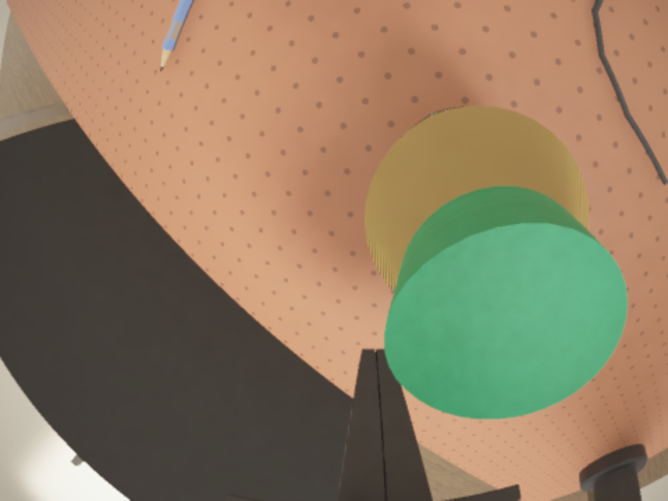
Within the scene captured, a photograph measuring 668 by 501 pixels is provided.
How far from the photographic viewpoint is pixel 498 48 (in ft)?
0.298

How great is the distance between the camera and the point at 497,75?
0.097 meters

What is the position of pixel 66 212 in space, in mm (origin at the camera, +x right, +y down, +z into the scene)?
(-546, -78, 434)

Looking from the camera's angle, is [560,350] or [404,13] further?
[404,13]

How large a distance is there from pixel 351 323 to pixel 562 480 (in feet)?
1.147

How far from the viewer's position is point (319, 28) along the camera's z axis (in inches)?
4.33

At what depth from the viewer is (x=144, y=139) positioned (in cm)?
17.0

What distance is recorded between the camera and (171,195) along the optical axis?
183 millimetres

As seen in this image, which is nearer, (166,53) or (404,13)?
(404,13)

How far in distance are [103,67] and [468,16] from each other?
9.79 inches

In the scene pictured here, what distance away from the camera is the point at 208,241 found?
0.190 metres

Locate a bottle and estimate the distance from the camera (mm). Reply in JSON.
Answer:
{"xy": [490, 266], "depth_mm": 25}

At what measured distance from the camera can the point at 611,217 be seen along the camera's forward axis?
0.332 feet

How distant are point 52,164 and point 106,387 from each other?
1.692ft

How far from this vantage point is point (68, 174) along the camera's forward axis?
1.555 feet

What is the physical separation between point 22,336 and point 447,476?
251.5 cm

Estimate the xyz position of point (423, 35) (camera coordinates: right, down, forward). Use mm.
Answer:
(38, -90, 99)
